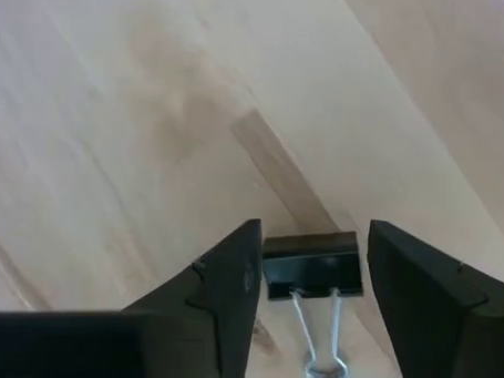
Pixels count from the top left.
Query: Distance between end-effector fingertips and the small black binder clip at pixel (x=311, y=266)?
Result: 0.010 m.
